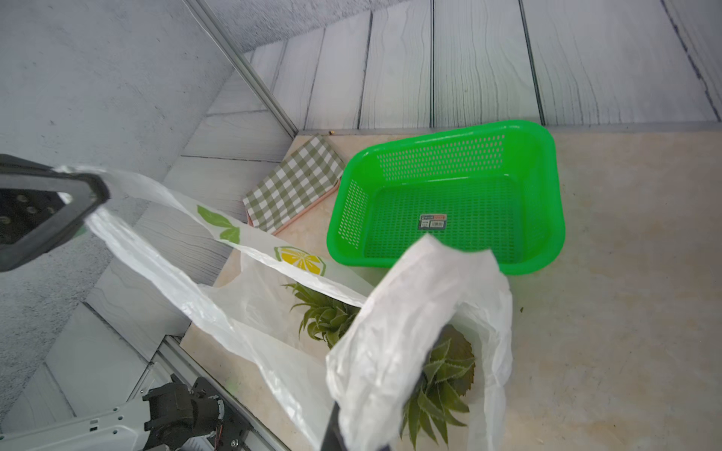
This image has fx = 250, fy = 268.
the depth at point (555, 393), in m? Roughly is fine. 0.34 m.
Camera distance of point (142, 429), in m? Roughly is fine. 0.39 m.
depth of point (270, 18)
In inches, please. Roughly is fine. 23 in.
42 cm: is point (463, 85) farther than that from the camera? Yes.
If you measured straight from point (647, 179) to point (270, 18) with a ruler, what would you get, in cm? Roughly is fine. 78 cm.
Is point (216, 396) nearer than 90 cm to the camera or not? Yes.
